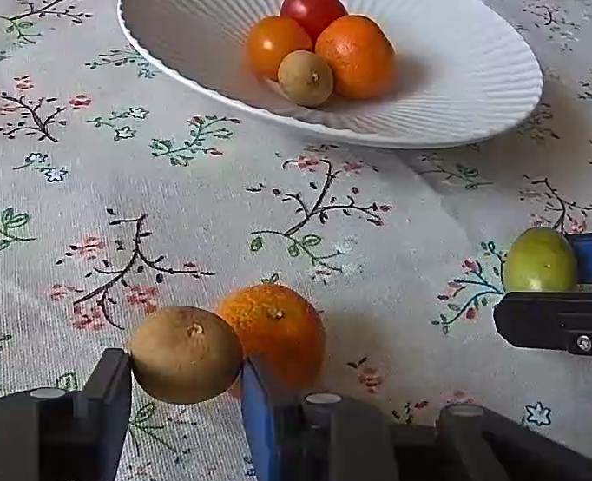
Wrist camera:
Estimate the true distance between point column 174, row 173 and point column 356, row 385. 11.1 cm.
Estimate the true distance between point column 103, row 460 and point column 113, row 136. 19.4 cm.
Estimate the true distance between point column 576, row 339 and point column 272, row 1. 25.7 cm.
At what distance from the camera does point column 576, row 339 appear? 16.8 cm.
